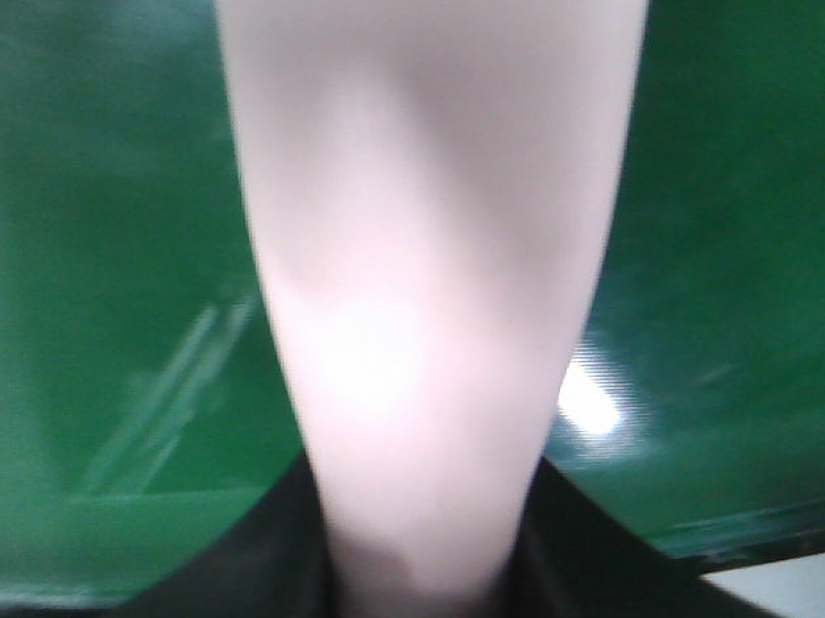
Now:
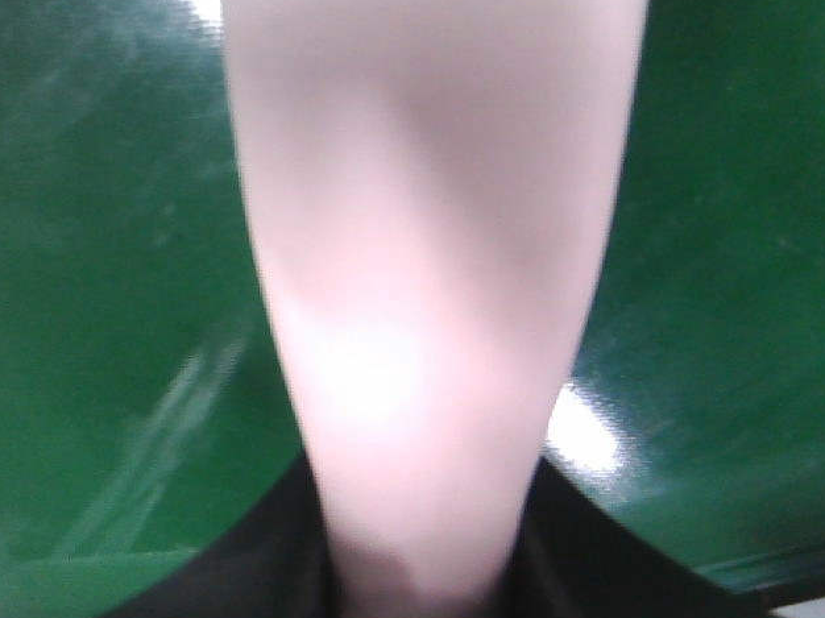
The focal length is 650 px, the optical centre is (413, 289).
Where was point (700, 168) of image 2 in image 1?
[785, 106]
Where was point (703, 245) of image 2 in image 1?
[780, 188]
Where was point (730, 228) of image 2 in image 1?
[809, 171]
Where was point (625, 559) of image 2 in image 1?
on the gripper
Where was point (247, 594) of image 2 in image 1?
on the gripper
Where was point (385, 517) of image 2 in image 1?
moved
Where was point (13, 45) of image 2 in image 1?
out of view
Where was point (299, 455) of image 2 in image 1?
on the gripper
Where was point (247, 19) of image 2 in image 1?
out of view
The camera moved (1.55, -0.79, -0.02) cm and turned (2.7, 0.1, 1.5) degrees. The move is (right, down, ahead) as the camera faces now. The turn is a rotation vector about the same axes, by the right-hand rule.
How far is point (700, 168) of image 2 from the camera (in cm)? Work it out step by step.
In image 1: (785, 106)
Lens distortion: small
Corrected for the turn = (785, 106) rotated by (-2.7, -0.1, -1.5) degrees = (774, 129)
Parallax in x = 774 − 700 = 74 px
Pixels from centre = 774 − 413 = 361 px
Depth = (focal length × move right − pixels from centre × move ahead) / parallax = (650 × 1.55 − 361 × (-0.02)) / 74 = (1007.5 − (-7.22)) / 74 = 1014.72 / 74 = 13.7 cm
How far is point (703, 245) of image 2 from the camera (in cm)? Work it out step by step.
In image 1: (780, 188)
Lens distortion: small
Corrected for the turn = (780, 188) rotated by (-2.7, -0.1, -1.5) degrees = (774, 210)
Parallax in x = 774 − 703 = 71 px
Pixels from centre = 774 − 413 = 361 px
Depth = (focal length × move right − pixels from centre × move ahead) / parallax = (650 × 1.55 − 361 × (-0.02)) / 71 = (1007.5 − (-7.22)) / 71 = 1014.72 / 71 = 14.3 cm
